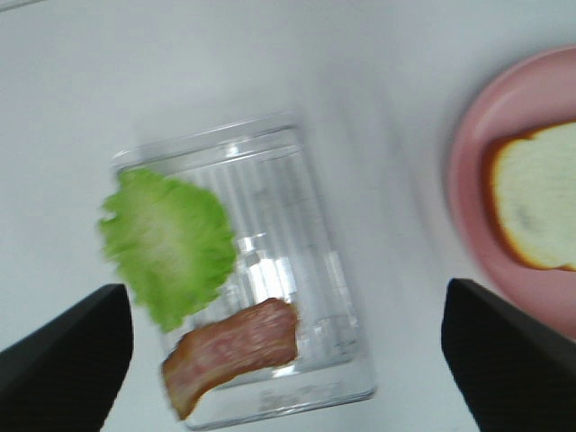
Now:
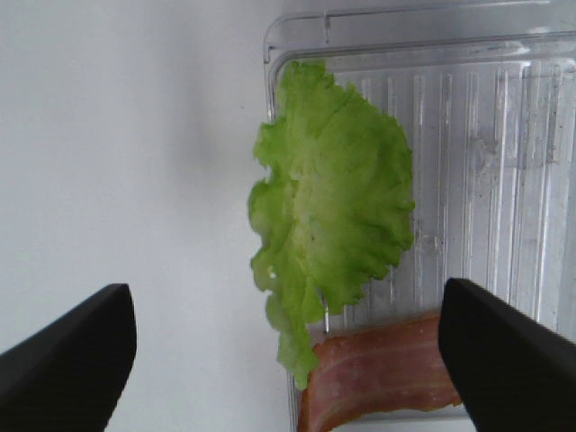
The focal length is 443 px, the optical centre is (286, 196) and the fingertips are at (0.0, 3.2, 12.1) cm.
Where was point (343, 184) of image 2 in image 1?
[186, 228]
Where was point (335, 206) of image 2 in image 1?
[185, 242]
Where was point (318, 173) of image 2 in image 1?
[166, 223]
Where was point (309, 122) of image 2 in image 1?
[151, 197]
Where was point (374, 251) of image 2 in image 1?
[216, 266]
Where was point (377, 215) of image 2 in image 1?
[211, 244]
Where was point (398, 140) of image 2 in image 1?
[214, 201]
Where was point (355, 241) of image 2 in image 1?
[202, 261]
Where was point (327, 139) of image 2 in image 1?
[167, 206]
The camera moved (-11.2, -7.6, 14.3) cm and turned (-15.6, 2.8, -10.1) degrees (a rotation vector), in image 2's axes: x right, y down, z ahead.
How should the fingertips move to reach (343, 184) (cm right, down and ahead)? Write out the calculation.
In image 1: (186, 228)
Lens distortion: small
Without the rotation = (186, 228) rotated by (15.6, -2.8, 10.1) degrees = (167, 85)
Parallax in x = 167 - 343 = -176 px
Pixels from centre = 167 - 286 = -119 px
Depth = (focal length · move right - pixels from centre · move ahead) / parallax = (443 · (-11.2) - (-119) · 14.3) / (-176) = (-4961.6 - (-1701.7)) / (-176) = -3259.9 / (-176) = 18.5 cm
Right of the camera = (x - centre x) · depth / focal length = (343 - 286) · 18.5 / 443 = 2.4 cm
Down from the camera = (y - centre y) · depth / focal length = (184 - 196) · 18.5 / 443 = -0.5 cm
From the fingertips = (right, down, depth) - fingertips = (2.4, -0.5, 18.5) - (0.0, 3.2, 12.1) = (2.4, -3.7, 6.4) cm
Would closing now pinch that exact spot? no
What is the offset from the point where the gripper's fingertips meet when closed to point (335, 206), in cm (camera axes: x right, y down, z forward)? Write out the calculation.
In image 1: (185, 242)
Lens distortion: small
Without the rotation = (185, 242) rotated by (15.6, -2.8, 10.1) degrees = (164, 100)
Parallax in x = 164 - 335 = -171 px
Pixels from centre = 164 - 286 = -122 px
Depth = (focal length · move right - pixels from centre · move ahead) / parallax = (443 · (-11.2) - (-122) · 14.3) / (-171) = (-4961.6 - (-1744.6)) / (-171) = -3217 / (-171) = 18.8 cm
Right of the camera = (x - centre x) · depth / focal length = (335 - 286) · 18.8 / 443 = 2.1 cm
Down from the camera = (y - centre y) · depth / focal length = (206 - 196) · 18.8 / 443 = 0.4 cm
From the fingertips = (right, down, depth) - fingertips = (2.1, 0.4, 18.8) - (0.0, 3.2, 12.1) = (2.1, -2.8, 6.7) cm
Would closing now pinch that exact spot? no
